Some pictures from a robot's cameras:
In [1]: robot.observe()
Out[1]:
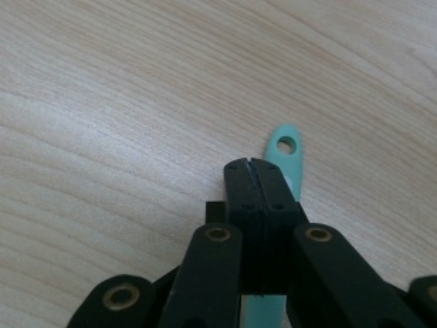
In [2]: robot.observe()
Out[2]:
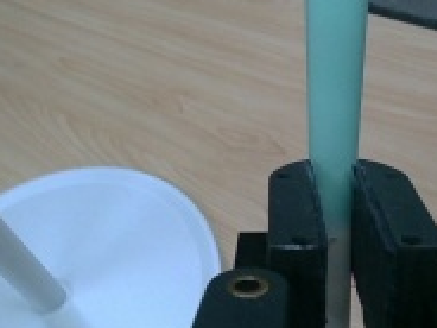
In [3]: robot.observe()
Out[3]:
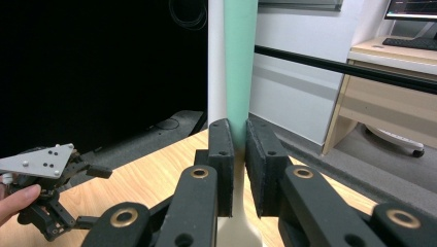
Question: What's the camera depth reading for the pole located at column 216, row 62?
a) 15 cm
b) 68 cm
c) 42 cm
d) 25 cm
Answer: a

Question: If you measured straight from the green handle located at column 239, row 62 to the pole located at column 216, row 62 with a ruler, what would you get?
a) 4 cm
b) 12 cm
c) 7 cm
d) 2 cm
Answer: c

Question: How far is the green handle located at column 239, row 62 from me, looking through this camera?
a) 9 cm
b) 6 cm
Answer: a

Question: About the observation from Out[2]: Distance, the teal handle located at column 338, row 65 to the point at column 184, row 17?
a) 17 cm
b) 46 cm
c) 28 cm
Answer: b

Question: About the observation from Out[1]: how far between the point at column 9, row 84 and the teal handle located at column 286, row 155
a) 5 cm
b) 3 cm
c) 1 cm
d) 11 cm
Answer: d

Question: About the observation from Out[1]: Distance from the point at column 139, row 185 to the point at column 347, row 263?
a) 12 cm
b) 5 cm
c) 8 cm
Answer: c

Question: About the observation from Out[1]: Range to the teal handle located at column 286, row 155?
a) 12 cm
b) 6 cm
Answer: a

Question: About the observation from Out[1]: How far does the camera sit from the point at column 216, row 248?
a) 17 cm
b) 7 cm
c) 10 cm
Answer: b

